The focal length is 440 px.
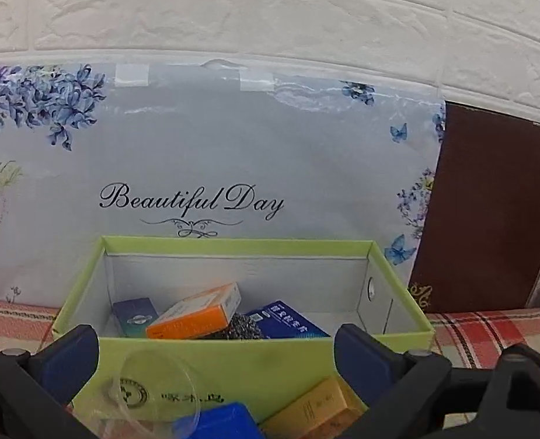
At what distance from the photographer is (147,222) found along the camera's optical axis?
0.405m

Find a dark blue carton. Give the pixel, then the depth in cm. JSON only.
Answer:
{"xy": [289, 321], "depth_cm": 42.2}

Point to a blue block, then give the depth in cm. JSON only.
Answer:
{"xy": [222, 428], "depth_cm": 26.4}

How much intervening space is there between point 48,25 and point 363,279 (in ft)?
1.320

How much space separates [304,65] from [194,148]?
0.127 meters

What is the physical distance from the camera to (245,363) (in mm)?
286

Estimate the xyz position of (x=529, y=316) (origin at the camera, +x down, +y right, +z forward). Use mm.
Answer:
(124, 347, 489)

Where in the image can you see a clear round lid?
(160, 393)

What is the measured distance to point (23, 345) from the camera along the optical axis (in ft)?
1.192

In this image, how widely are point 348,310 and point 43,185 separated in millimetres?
342

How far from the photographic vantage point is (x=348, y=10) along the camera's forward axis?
14.22 inches

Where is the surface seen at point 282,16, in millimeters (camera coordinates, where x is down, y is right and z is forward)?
(-181, 15, 358)

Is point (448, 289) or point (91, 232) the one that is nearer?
point (91, 232)

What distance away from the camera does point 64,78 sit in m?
0.335

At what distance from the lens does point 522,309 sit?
51.4 cm

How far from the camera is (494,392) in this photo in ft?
0.251

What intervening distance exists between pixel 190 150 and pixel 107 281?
0.530ft

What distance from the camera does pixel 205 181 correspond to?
1.288 feet

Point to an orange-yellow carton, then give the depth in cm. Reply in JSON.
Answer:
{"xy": [315, 410], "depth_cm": 28.9}

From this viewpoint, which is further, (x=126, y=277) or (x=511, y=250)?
(x=511, y=250)

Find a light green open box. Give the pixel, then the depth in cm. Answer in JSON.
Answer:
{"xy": [251, 358], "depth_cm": 28.5}

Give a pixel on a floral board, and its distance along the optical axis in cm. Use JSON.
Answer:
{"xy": [198, 185], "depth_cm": 39.4}

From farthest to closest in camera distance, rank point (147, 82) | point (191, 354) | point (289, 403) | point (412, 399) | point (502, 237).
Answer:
1. point (502, 237)
2. point (147, 82)
3. point (289, 403)
4. point (191, 354)
5. point (412, 399)
